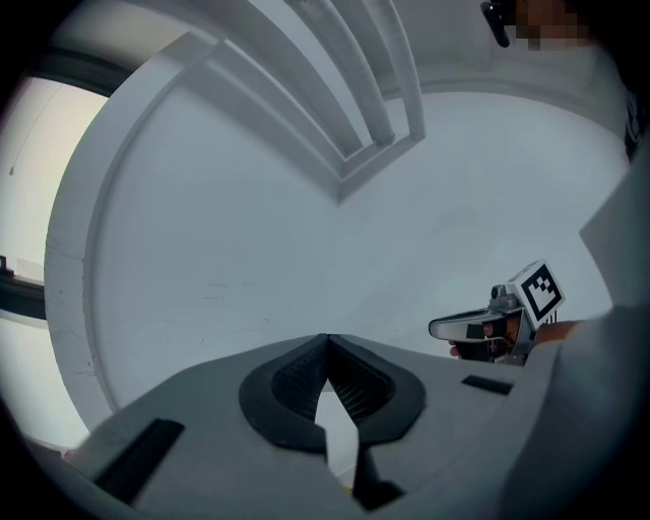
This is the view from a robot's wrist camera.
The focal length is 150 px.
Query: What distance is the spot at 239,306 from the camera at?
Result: Approximately 447 mm
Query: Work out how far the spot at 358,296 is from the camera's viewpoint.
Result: Approximately 757 mm
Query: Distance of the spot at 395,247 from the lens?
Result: Approximately 691 mm
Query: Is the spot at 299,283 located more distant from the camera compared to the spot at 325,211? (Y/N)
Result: N
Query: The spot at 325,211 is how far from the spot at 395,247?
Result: Approximately 408 mm
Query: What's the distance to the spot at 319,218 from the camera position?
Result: Approximately 768 mm
